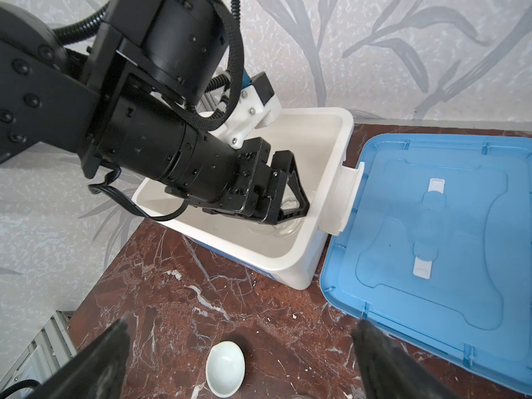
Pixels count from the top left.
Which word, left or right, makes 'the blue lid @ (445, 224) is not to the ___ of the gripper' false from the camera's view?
Right.

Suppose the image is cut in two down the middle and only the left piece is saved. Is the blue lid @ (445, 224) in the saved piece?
No.

